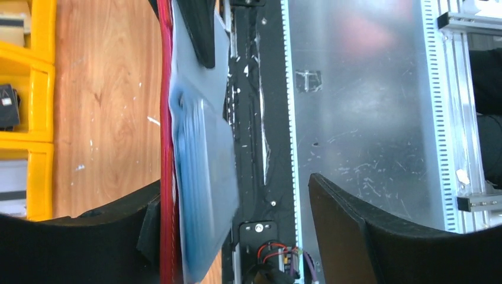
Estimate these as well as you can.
The horizontal offset in the image from the tool tip to the red cover at pixel (173, 224) is 0.026 meters left.
